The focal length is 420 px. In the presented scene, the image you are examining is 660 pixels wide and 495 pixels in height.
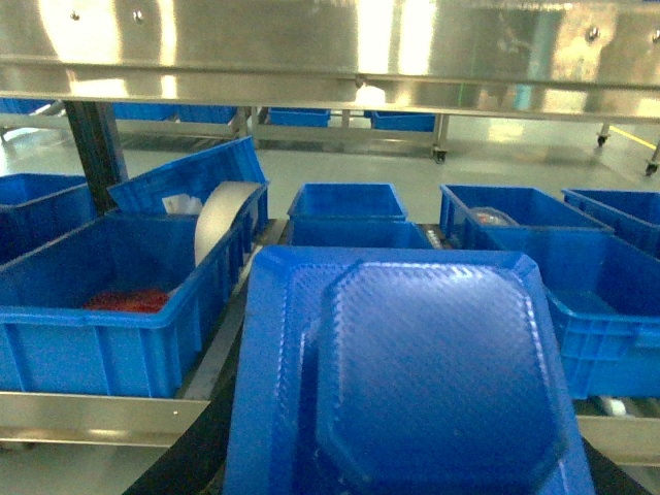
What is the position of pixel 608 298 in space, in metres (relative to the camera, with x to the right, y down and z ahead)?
(0.658, 0.096, 1.010)

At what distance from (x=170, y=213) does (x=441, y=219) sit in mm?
889

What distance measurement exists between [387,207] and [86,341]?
1063mm

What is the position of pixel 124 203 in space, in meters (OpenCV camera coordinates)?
(-0.543, -0.141, 1.051)

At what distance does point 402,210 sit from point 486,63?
759mm

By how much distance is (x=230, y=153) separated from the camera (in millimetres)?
1112

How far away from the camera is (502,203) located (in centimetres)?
146.6

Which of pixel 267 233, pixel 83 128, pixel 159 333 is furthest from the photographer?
pixel 267 233

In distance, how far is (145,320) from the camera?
568 millimetres

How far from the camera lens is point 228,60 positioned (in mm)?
369

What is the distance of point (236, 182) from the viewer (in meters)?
1.036

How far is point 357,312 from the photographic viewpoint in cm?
7.1

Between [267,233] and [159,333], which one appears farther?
[267,233]

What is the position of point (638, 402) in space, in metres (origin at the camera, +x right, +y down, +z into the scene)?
(0.513, 0.246, 0.709)

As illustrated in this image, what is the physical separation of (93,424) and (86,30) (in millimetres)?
569

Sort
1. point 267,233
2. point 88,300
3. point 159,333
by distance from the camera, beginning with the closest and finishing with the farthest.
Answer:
point 159,333, point 88,300, point 267,233

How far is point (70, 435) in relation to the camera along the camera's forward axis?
0.664m

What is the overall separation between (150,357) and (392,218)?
0.663 meters

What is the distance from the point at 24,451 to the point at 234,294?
63.7 cm

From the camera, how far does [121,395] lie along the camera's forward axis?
2.100 ft

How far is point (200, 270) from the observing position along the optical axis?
2.387 feet

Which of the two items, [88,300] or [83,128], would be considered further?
[83,128]

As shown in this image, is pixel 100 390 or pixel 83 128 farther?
pixel 83 128
